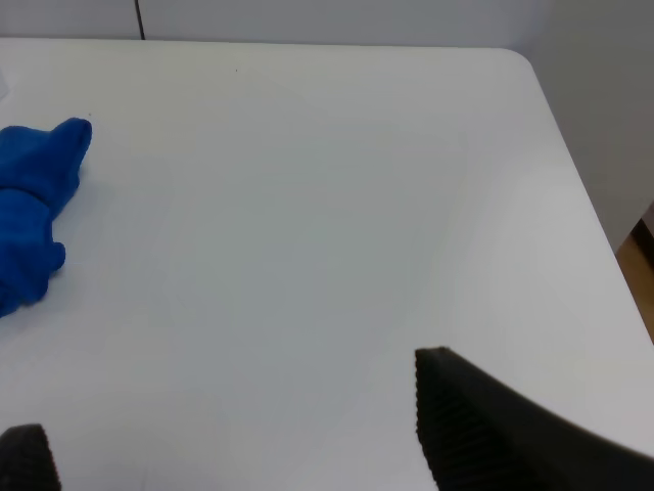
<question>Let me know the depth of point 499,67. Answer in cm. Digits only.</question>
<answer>57.8</answer>
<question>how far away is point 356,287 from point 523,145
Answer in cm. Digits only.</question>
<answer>20.6</answer>
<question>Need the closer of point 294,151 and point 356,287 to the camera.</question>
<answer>point 356,287</answer>
